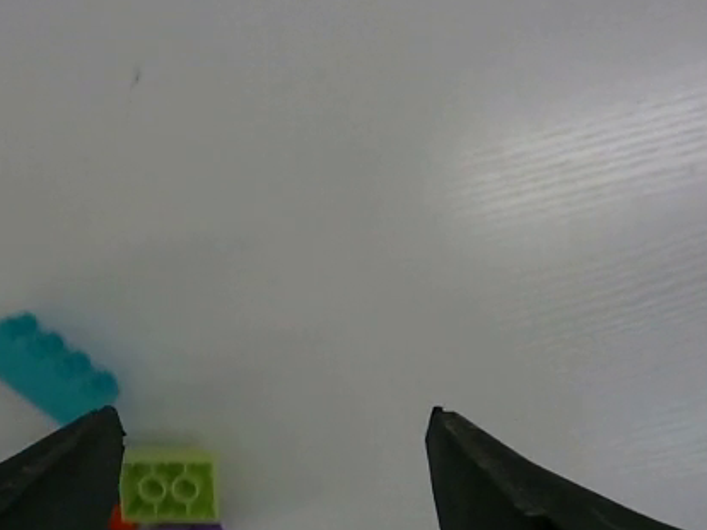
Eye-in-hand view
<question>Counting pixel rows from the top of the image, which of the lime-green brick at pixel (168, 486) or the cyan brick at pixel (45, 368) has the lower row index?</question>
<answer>the cyan brick</answer>
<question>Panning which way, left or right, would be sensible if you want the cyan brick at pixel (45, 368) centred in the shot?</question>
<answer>left</answer>
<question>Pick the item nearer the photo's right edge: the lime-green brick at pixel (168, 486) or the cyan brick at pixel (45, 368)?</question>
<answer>the lime-green brick</answer>
